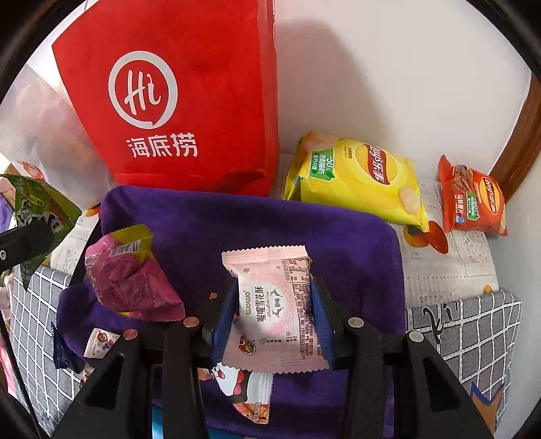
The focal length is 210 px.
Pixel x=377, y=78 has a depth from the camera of 19.7 centimeters.
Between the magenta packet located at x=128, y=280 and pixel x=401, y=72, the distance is 38.4 centimeters.
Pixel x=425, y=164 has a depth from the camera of 28.4 centimeters.
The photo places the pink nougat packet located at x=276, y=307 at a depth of 9.7 centimeters.
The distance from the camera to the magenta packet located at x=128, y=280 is 13.4 centimeters.
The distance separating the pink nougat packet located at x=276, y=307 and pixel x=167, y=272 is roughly 14.8 centimeters.
